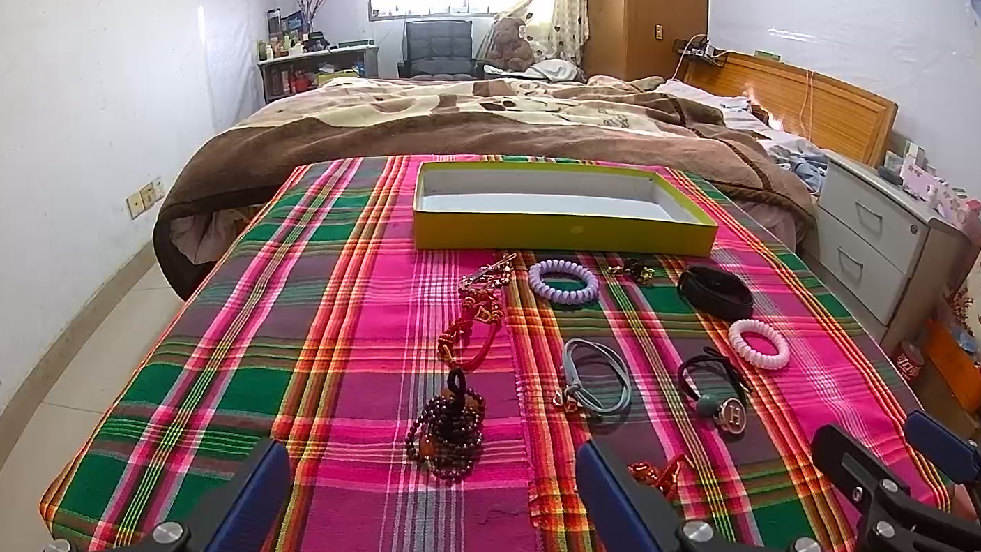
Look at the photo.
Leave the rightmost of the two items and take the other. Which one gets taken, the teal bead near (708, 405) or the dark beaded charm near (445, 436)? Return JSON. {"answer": "the dark beaded charm"}
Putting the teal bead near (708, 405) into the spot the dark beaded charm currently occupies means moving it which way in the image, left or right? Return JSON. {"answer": "left"}
